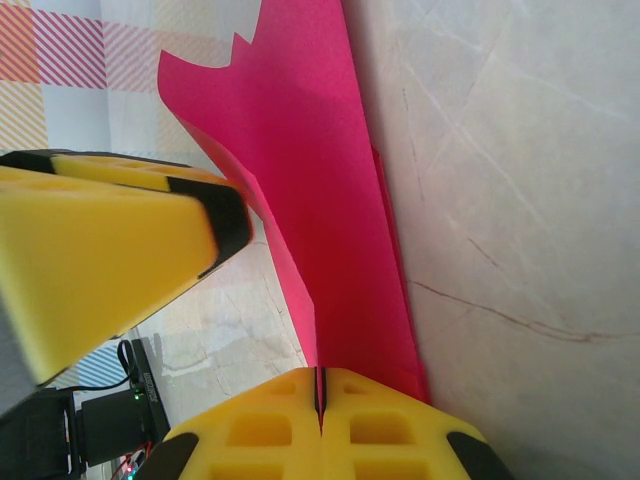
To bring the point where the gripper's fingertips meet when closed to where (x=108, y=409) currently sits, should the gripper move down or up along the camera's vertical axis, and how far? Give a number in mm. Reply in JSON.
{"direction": "down", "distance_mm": 130}

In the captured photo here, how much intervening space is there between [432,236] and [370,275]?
0.058 feet

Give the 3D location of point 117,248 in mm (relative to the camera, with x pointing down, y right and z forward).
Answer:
(1, -38, 74)

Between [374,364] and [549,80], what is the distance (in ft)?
0.206

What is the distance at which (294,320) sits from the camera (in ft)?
0.402

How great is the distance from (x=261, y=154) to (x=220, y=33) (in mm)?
68

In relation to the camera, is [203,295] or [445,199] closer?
[445,199]

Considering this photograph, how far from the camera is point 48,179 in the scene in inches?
3.21

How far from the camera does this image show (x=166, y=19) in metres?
0.220

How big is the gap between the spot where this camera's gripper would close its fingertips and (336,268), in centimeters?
2.9

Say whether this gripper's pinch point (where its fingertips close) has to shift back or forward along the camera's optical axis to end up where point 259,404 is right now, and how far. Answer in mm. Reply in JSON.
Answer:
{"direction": "back", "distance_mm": 21}

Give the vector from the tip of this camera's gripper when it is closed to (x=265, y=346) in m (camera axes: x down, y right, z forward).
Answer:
(0.004, -0.020, 0.054)

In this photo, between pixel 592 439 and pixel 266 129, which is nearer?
pixel 592 439

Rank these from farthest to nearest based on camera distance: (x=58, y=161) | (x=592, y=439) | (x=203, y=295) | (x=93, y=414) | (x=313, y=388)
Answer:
(x=93, y=414)
(x=203, y=295)
(x=58, y=161)
(x=313, y=388)
(x=592, y=439)

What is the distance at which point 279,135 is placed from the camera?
0.108 meters

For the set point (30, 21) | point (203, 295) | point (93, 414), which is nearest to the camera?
point (203, 295)

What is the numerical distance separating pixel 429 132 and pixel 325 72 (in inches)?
1.26

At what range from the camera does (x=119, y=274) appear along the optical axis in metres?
0.075

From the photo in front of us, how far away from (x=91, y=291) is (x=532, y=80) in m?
0.081

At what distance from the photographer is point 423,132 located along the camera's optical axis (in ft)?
0.237

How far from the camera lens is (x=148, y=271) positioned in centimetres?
7.8

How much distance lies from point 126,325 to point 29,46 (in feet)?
1.878

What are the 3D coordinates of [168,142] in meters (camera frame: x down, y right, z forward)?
(-0.062, -0.091, 0.244)

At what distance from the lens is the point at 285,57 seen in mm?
101

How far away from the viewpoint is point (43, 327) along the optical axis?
6.8 cm

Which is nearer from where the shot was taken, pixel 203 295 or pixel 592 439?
pixel 592 439

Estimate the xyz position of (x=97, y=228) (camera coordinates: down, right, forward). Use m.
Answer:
(-0.002, -0.040, 0.072)
